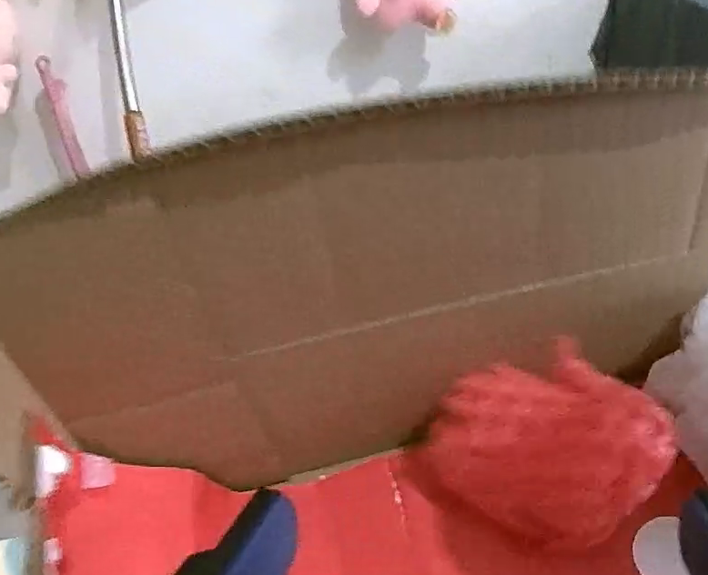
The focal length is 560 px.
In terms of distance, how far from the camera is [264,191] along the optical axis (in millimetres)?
138

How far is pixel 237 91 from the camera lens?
99.0 cm

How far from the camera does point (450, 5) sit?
0.873 meters

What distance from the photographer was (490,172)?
145 millimetres

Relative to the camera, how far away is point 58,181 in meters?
1.011

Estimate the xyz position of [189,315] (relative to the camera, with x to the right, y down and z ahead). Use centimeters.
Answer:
(-4.7, 0.7, 15.6)

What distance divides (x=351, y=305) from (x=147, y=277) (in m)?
0.060

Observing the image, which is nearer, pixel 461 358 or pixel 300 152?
pixel 300 152

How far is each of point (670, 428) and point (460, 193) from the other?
95mm

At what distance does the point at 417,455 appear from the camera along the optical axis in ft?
0.687

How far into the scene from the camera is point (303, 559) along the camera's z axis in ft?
0.610

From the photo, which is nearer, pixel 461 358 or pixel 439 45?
pixel 461 358

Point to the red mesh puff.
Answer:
(550, 452)

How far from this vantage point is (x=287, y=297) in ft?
0.520

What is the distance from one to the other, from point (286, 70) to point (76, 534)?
956mm

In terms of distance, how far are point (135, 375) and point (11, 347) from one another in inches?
1.67

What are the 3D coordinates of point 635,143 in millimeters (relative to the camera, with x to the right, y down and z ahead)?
(79, -44, 144)

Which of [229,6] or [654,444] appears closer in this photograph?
[654,444]
